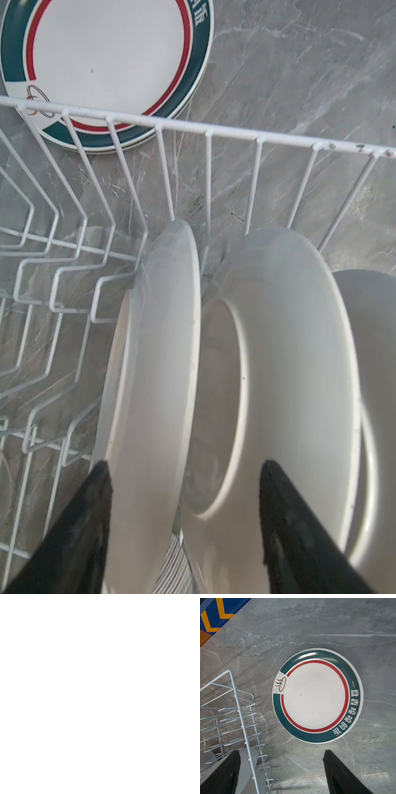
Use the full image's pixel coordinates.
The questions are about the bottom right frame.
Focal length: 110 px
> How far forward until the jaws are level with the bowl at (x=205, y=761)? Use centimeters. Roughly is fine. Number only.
14
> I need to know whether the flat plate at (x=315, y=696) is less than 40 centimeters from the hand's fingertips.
yes
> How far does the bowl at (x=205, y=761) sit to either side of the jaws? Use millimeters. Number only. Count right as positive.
-225
